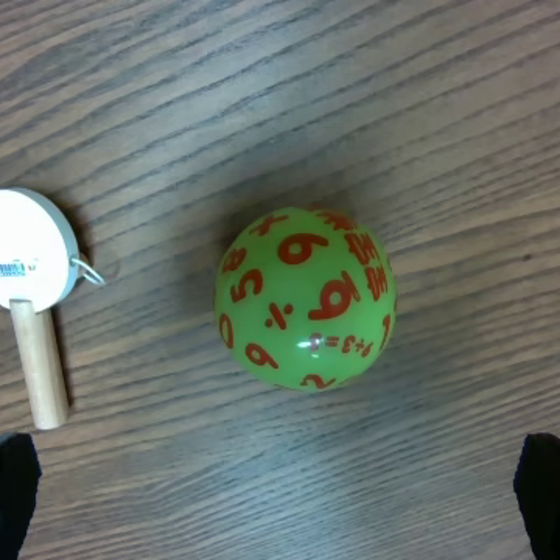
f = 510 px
From the camera's view, does the green numbered ball located at [307, 290] sit to the right or to the left of the wooden handle located at [33, 324]?
A: right
B: left
=> A
Is the green numbered ball located at [307, 290] too wide for a parallel gripper with a 4 inches stroke?
A: Yes
B: No
=> B
